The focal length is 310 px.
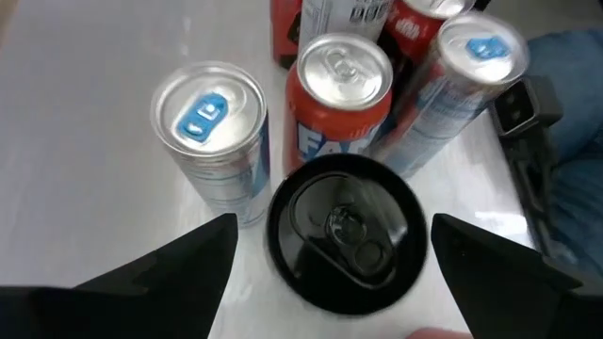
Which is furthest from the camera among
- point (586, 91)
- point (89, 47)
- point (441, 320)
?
point (586, 91)

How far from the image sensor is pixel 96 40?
31.5 centimetres

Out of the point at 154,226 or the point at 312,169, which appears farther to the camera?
the point at 154,226

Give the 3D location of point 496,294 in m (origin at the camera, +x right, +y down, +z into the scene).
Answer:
(0.047, 0.030, 0.075)

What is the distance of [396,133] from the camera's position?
0.238 m

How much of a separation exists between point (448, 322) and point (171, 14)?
16.03 inches

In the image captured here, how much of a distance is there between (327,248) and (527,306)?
5.4 centimetres

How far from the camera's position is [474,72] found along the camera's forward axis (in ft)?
0.549

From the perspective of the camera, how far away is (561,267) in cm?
6.6

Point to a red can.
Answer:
(340,89)

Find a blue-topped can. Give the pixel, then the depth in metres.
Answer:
[209,141], 0.136 metres

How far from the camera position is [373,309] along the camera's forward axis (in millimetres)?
94

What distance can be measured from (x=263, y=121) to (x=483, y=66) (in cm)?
12.8

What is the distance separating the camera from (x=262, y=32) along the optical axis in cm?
34.1

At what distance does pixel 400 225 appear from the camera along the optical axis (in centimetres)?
10.5

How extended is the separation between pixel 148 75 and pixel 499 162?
36.4 centimetres

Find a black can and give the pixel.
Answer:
(344, 231)

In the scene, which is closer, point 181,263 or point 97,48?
point 181,263

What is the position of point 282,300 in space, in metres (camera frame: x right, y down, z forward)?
(-0.017, 0.099, 0.234)

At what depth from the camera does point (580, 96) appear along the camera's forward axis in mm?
431
